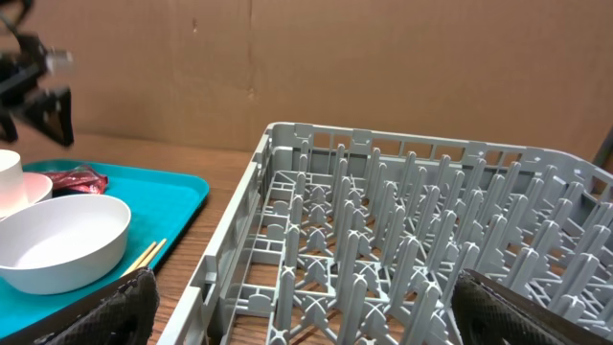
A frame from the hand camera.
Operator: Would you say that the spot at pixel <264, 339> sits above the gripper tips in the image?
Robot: No.
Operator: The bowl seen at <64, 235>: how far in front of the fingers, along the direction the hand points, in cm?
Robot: 21.1
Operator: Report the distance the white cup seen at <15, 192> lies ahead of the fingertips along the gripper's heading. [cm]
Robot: 22.3
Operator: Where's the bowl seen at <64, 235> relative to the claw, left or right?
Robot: left
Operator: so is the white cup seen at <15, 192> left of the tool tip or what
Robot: Yes.
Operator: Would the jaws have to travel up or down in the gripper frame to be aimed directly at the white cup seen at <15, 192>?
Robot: down
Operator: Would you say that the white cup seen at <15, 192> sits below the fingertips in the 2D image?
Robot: No.
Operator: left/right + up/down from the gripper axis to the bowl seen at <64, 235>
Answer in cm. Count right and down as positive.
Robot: [-27.0, 13.8]
